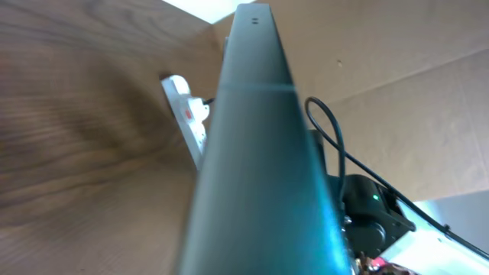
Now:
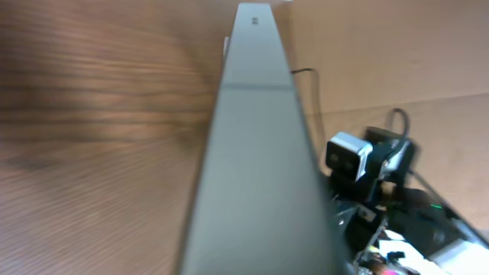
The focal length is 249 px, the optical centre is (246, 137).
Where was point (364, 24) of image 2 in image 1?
[286, 34]
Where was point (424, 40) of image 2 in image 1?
[341, 41]
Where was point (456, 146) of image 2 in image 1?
[391, 130]
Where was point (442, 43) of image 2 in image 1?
[356, 41]
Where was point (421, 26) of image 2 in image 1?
[335, 29]
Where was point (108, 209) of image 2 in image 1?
out of view
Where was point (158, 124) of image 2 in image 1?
[67, 190]
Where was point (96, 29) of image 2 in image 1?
out of view
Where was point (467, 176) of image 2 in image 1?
[406, 155]
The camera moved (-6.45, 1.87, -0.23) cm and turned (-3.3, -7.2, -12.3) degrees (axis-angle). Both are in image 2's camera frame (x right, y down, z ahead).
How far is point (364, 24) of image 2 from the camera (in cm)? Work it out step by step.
Same point in image 1: (286, 34)
Lens distortion: small
Without the rotation = (286, 34) rotated by (3.3, 7.2, 12.3) degrees = (344, 28)
Disparity in x = 344 − 364 = -20 px
Pixels from centre = 344 − 246 = 98 px
Depth = (focal length × move right − pixels from centre × move ahead) ÷ disparity = (249 × (-6.45) − 98 × (-0.23)) ÷ (-20) = (-1606.05 − (-22.54)) ÷ (-20) = -1583.51 ÷ (-20) = 79.2 cm
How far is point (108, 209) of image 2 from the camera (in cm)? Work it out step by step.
Same point in image 1: out of view, so can't triangulate
Depth by eye ≈ 24.0 cm
